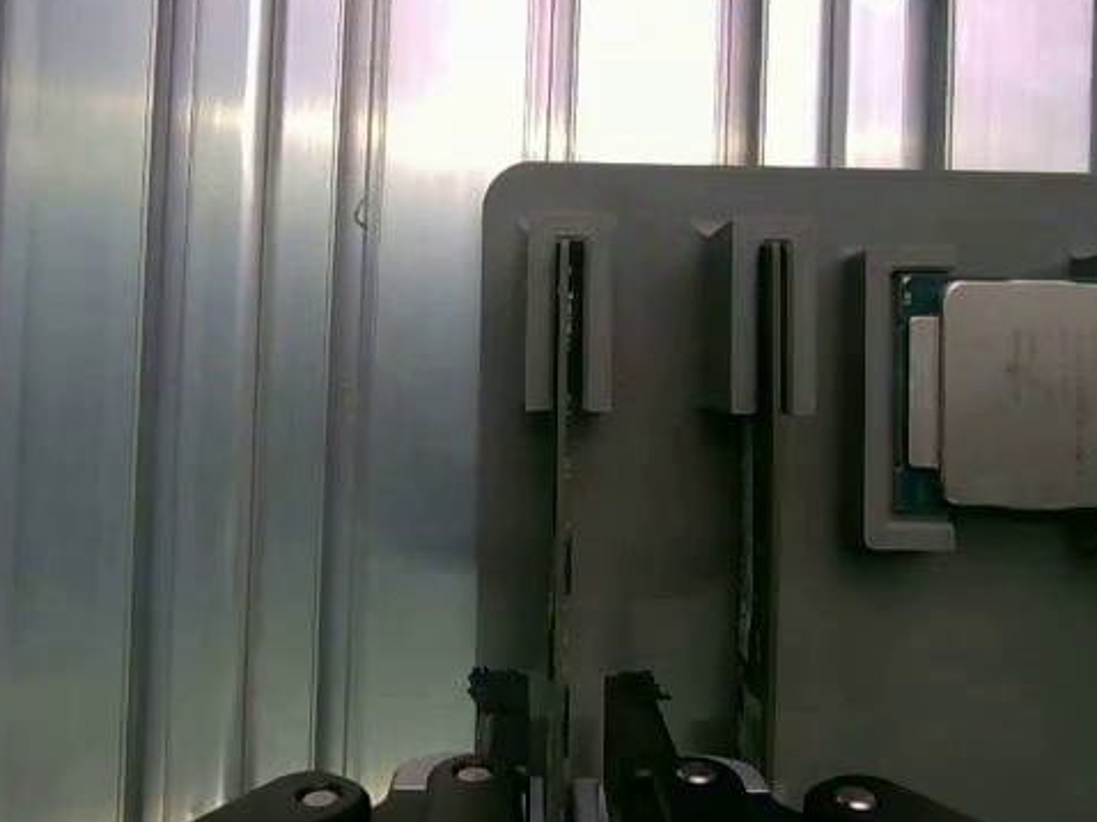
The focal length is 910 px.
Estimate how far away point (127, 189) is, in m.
0.190
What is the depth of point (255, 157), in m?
0.191
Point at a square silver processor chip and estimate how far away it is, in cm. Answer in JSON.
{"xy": [1043, 354], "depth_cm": 16.8}
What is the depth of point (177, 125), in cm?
19.2
